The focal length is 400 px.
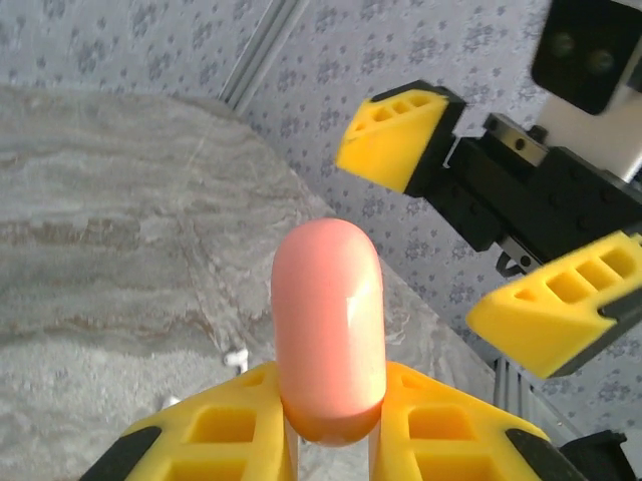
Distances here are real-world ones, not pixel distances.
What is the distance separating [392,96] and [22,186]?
13.69 inches

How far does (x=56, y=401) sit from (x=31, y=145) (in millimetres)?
271

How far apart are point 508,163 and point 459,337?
0.531 metres

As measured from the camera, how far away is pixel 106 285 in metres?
0.340

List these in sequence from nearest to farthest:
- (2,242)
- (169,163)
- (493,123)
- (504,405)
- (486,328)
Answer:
1. (486,328)
2. (493,123)
3. (2,242)
4. (169,163)
5. (504,405)

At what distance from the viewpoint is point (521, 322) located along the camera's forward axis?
12.7 cm

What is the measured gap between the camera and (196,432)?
0.065 meters

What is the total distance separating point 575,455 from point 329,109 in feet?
2.079

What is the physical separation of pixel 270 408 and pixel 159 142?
539 mm

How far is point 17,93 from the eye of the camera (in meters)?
0.431

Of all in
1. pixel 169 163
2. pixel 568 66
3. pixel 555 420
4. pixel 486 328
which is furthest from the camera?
pixel 555 420

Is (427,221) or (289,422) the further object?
(427,221)

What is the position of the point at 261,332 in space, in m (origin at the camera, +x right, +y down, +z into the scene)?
(-0.068, 0.095, 0.412)

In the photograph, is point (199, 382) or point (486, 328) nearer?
point (486, 328)

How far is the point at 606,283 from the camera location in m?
0.129

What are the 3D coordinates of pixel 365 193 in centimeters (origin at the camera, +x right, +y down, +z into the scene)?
(7.6, -9.1, 75.8)

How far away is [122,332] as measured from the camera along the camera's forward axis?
32.0cm

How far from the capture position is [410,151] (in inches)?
8.26

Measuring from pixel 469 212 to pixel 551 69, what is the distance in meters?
0.081

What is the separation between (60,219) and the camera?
357 mm

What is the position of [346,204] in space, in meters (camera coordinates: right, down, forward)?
(0.041, -0.072, 0.781)

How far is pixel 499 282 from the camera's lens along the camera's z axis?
69.9 centimetres

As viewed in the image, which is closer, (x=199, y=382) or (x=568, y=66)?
(x=568, y=66)
